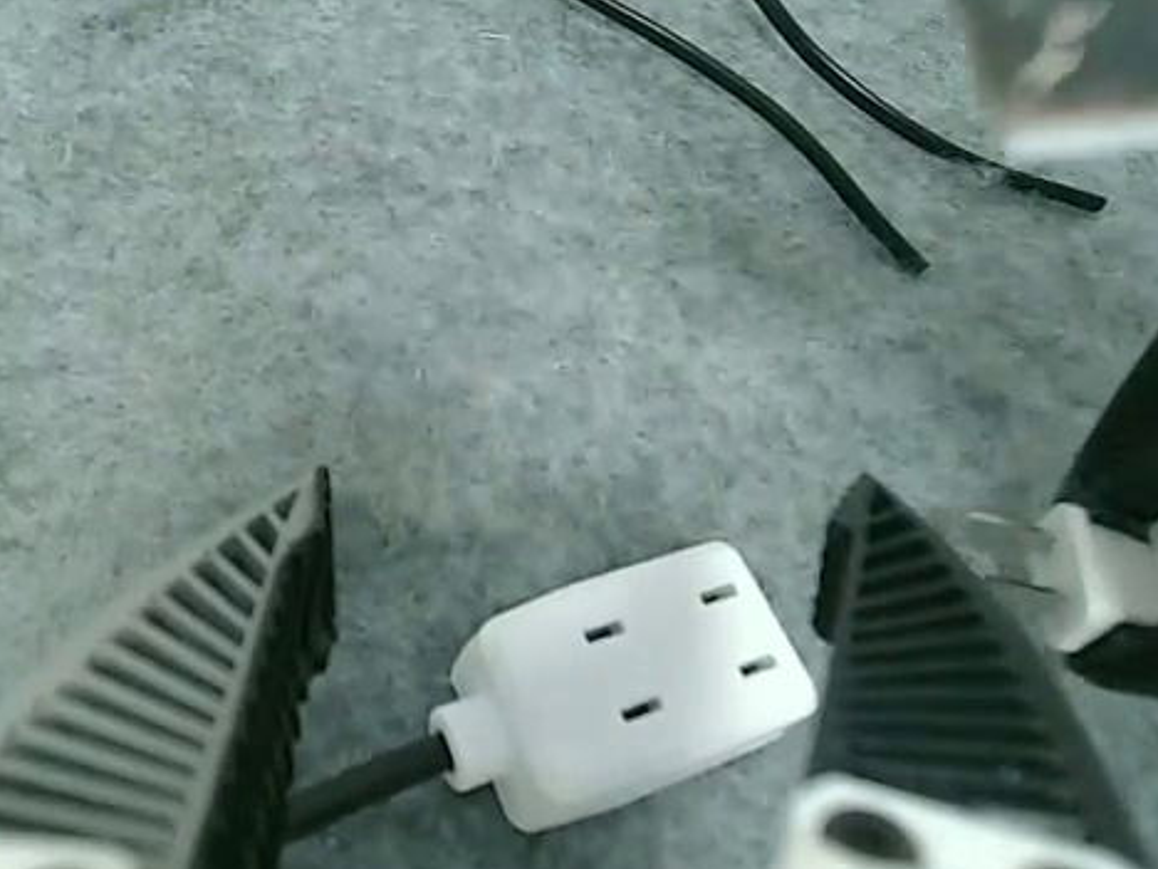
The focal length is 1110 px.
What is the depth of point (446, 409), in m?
0.208
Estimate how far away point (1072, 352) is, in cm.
26.3
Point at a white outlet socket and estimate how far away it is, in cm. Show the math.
Position in the image: (637, 689)
Opposite edges: (433, 761), (779, 620)
Span in pixels = √((779 - 433)² + (761 - 620)²) = 374 px
Real span ≈ 5.9 cm
Depth = focal length · real span / span in pixels = 1110 · 5.9 / 374 = 17.5 cm
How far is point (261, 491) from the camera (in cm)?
18.8
